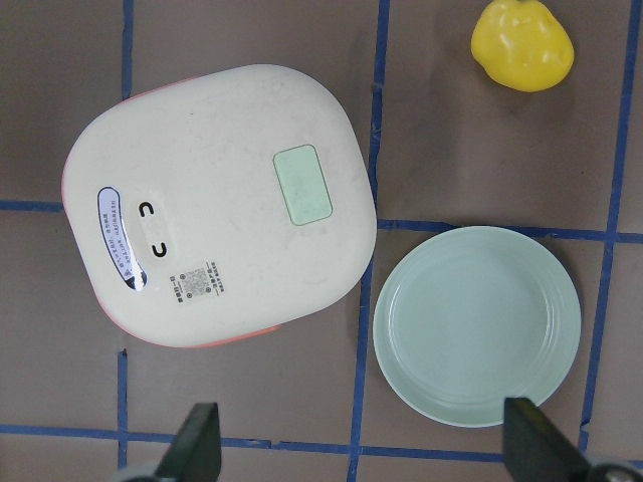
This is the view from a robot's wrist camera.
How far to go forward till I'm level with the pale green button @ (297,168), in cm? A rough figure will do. 12
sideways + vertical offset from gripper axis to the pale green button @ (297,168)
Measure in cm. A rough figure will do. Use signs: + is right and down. (-3, -9)
